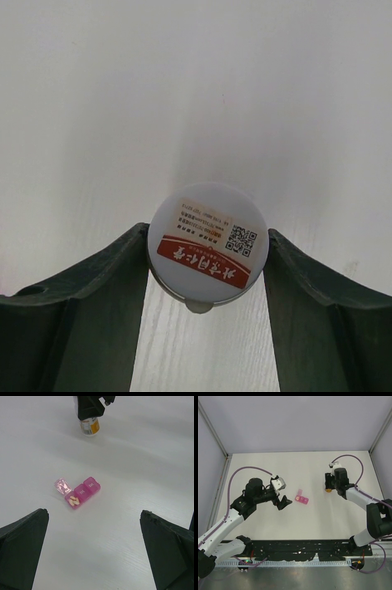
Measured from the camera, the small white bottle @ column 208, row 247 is 4.1 inches away.
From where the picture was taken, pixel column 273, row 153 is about 8.8 inches away.
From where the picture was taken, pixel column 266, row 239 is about 4.2 inches away.
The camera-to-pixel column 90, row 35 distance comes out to 9.3 inches.
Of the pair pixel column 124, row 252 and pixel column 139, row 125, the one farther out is pixel column 139, row 125.
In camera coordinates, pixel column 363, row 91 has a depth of 8.8 inches.
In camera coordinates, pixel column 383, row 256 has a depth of 8.5 inches.
